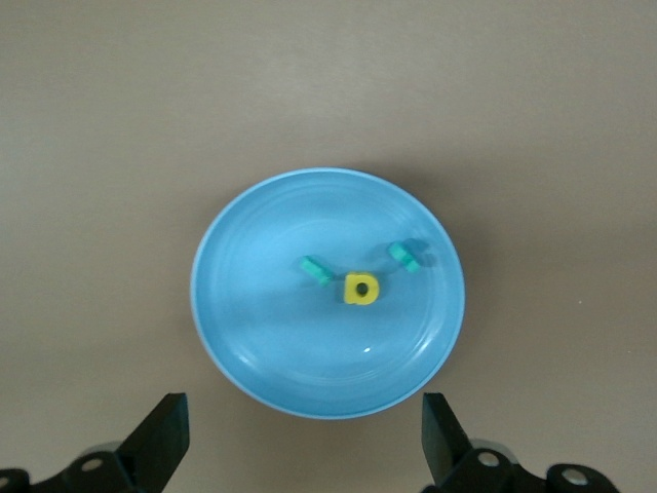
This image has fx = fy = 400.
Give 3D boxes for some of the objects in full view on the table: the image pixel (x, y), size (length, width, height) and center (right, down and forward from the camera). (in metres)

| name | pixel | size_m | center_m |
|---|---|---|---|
| blue plate | [269, 309] | [0.192, 0.191, 0.023] | [-0.001, 0.040, 0.301] |

